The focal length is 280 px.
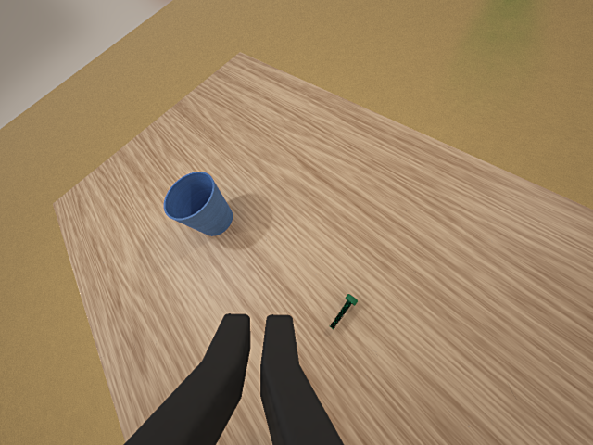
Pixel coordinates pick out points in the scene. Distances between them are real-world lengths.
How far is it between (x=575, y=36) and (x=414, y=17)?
927 millimetres

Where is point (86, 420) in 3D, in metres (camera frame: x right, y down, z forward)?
(-0.954, 0.900, 1.273)

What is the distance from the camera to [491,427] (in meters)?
0.265

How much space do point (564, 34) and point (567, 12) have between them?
19.9 cm

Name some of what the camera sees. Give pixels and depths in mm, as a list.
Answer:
- bolt (344, 310): 345 mm
- cup (193, 199): 474 mm

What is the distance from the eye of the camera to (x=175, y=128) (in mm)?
668

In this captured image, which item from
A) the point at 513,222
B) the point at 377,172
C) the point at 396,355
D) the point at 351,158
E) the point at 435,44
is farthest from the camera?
the point at 435,44

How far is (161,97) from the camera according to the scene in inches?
98.12

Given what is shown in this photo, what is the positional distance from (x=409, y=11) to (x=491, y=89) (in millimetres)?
997

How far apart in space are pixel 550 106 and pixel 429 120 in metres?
0.522

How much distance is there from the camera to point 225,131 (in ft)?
1.983

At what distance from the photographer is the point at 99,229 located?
574 millimetres

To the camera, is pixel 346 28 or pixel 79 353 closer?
pixel 79 353

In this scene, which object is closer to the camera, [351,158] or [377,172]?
[377,172]

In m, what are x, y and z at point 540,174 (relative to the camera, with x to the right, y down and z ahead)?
(1.037, -0.203, 1.189)

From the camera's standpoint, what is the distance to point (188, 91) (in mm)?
2405

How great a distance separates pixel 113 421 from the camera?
1234 mm

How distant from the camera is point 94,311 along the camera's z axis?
47.5 cm
